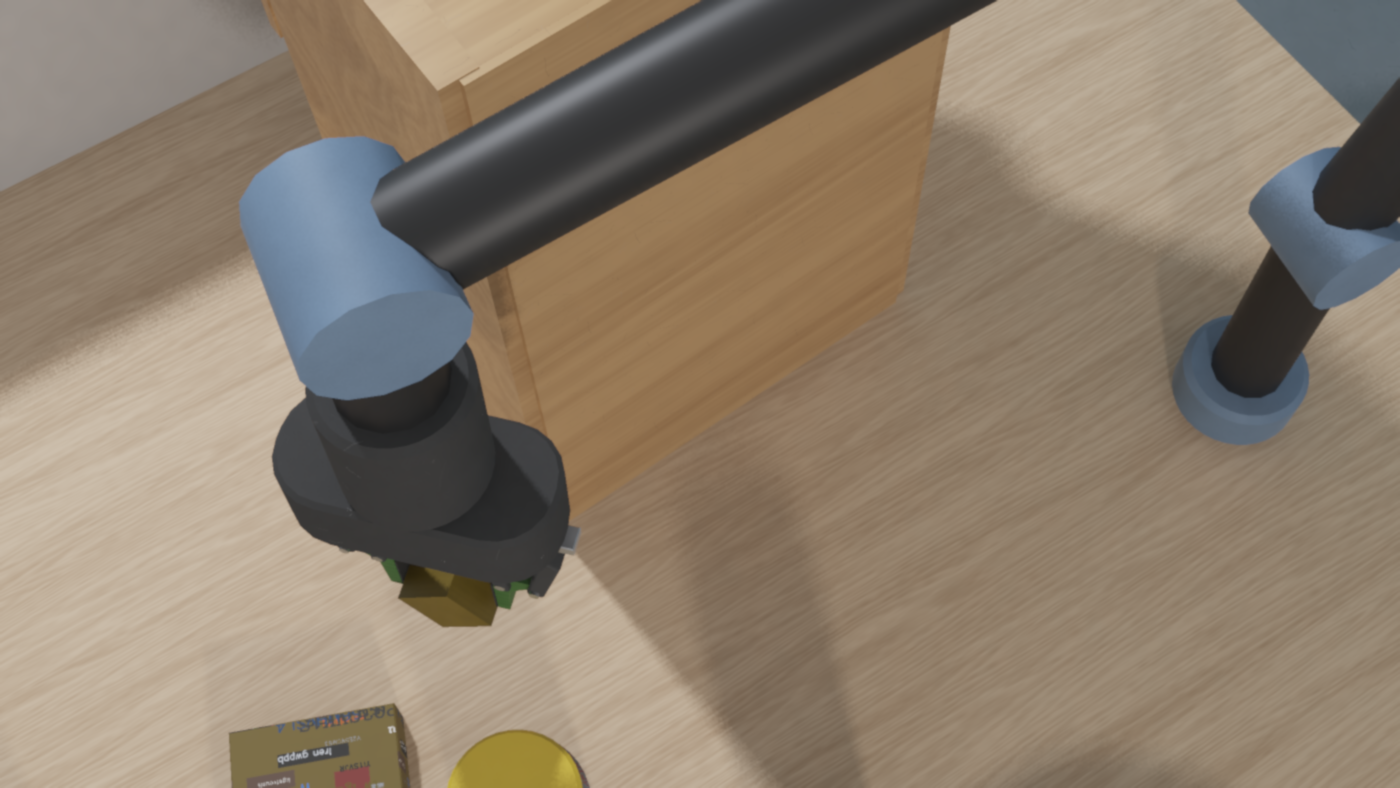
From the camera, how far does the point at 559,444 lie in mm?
874

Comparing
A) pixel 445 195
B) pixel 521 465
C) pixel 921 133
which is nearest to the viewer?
pixel 445 195

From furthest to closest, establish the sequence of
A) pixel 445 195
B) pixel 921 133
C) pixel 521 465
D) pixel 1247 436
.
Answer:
1. pixel 1247 436
2. pixel 921 133
3. pixel 521 465
4. pixel 445 195

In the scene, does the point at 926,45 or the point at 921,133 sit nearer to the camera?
the point at 926,45

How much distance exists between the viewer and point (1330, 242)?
2.622ft

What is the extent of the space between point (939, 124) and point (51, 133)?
571 millimetres

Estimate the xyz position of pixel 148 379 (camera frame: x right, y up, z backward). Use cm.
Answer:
(-33.6, 0.9, -101.0)

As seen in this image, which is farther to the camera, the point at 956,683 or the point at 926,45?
the point at 956,683

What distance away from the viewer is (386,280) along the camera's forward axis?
1.566ft

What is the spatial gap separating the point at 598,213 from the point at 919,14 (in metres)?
0.112

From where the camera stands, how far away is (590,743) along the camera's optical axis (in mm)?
904

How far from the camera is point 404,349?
50.3cm

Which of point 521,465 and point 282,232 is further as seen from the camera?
point 521,465

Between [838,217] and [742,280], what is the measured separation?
0.063m

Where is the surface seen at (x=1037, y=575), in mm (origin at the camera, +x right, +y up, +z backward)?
(192, -103, -942)

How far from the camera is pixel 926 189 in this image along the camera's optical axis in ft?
3.477

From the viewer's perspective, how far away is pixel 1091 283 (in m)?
1.027

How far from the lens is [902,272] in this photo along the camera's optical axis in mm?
1003

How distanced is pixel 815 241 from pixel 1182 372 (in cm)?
24.6

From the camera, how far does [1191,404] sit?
38.00 inches

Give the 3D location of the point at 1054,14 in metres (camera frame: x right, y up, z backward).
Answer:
(0.239, 0.256, -1.120)

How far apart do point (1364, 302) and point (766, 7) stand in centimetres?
66.4

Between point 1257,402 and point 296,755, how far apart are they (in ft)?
1.865
